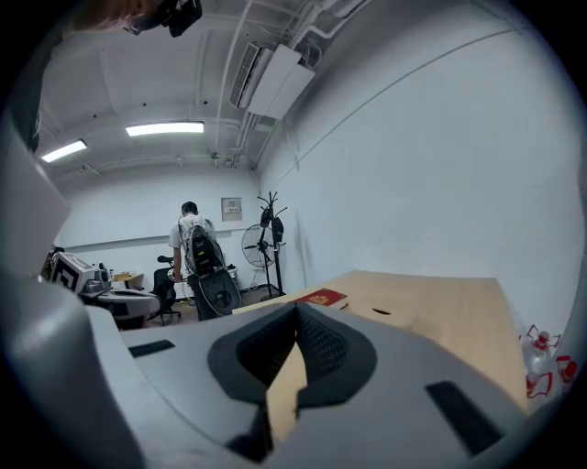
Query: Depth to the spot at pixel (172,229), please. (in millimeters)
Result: Roughly 1074 millimeters from the viewpoint.
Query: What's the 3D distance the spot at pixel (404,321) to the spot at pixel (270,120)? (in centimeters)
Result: Best guess: 296.7 centimeters.
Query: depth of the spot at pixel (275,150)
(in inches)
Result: 90.4 inches or so.
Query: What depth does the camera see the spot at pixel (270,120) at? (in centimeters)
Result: It's 202.5 centimeters away.
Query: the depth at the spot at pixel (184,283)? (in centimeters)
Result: Approximately 236.2 centimeters.
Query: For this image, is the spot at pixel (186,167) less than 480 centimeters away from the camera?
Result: Yes.
